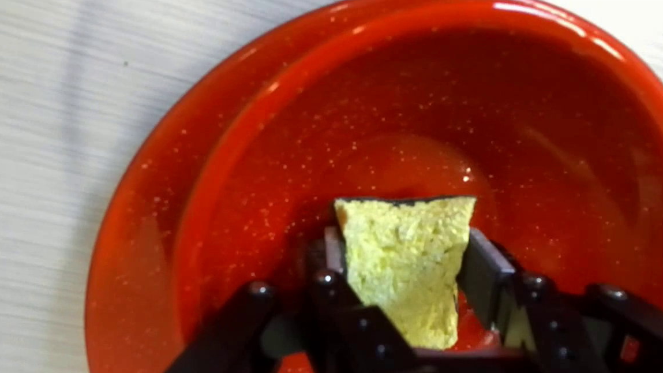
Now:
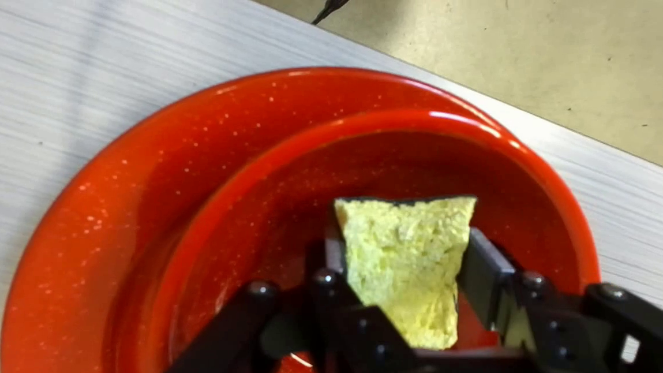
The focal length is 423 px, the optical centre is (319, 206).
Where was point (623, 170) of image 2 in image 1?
out of view
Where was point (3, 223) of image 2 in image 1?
[93, 155]
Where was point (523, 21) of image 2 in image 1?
out of view
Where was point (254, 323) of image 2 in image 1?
on the gripper
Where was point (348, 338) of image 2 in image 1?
on the gripper
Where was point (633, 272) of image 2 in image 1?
out of view
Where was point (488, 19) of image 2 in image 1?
out of view
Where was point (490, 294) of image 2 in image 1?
on the gripper
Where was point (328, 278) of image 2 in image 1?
on the gripper
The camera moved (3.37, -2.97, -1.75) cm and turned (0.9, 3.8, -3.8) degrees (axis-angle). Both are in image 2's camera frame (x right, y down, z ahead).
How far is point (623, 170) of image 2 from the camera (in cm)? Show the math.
In image 1: out of view, so can't triangulate
Depth by eye ≈ 21.3 cm
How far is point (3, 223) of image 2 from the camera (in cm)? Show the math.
In image 1: (93, 155)
Lens distortion: small
Corrected for the turn = (93, 155) rotated by (-0.9, -3.8, 3.8) degrees = (60, 144)
Parallax in y = 144 − 223 = -79 px
Pixels from centre = 144 − 206 = -62 px
Depth = (focal length × move down − pixels from centre × move ahead) ÷ parallax = (423 × (-2.97) − (-62) × (-1.75)) ÷ (-79) = (-1256.31 − 108.5) ÷ (-79) = -1364.81 ÷ (-79) = 17.3 cm
